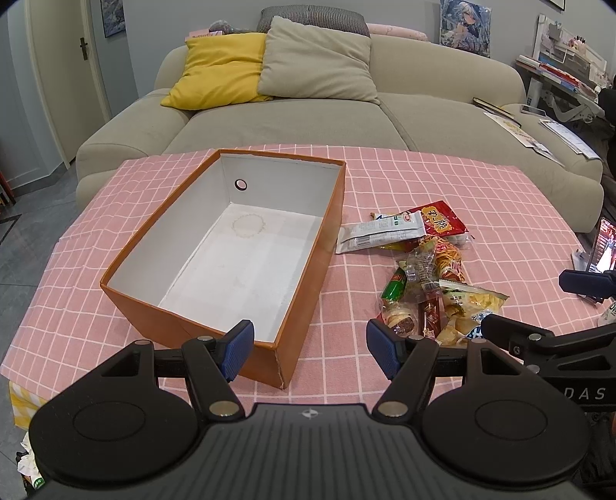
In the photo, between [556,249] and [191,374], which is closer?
[191,374]

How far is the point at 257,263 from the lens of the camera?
417 millimetres

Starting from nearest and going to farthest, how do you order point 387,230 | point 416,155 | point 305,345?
point 305,345 → point 387,230 → point 416,155

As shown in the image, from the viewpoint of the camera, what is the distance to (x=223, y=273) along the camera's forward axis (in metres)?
0.404

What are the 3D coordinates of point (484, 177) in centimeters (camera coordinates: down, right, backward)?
(-20.1, 43.5, -60.2)

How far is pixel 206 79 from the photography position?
871mm

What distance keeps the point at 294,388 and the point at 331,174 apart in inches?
11.74

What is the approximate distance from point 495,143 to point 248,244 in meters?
0.852

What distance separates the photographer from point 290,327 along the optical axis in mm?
240

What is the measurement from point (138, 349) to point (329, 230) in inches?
11.37

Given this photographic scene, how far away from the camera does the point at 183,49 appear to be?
0.971 m

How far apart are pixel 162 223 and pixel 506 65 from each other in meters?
1.800

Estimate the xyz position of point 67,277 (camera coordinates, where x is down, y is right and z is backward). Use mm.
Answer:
(37, -446, -391)

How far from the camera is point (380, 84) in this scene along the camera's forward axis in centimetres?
108.1

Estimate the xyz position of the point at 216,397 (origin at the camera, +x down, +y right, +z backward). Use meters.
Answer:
(0.036, -0.024, -0.065)

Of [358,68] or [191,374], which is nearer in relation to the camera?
[191,374]

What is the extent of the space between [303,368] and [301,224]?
24.3 cm

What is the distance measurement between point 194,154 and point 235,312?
0.500 m

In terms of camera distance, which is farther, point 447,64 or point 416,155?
point 447,64

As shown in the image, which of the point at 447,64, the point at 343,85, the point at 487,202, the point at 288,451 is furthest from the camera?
the point at 447,64

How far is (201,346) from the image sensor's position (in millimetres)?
91

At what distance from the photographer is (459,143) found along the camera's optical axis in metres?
0.730

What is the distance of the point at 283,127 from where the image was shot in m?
0.751
